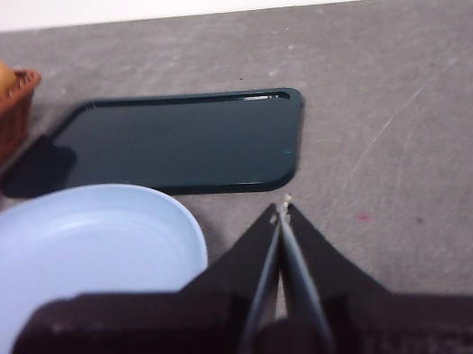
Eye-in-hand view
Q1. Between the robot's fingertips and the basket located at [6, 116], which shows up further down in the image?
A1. The robot's fingertips are further down in the image.

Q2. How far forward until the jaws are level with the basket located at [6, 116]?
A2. Approx. 23.5 cm.

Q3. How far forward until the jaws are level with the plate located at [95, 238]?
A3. Approx. 14.2 cm.

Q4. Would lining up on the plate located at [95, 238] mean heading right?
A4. nope

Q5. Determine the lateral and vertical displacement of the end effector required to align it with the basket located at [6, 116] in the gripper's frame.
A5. Move 24.5 cm to the left and 4.5 cm down.

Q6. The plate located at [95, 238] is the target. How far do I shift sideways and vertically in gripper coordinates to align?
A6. The in-plane displacement from the gripper axis to the plate located at [95, 238] amounts to 13.7 cm to the left and 11.0 cm down.

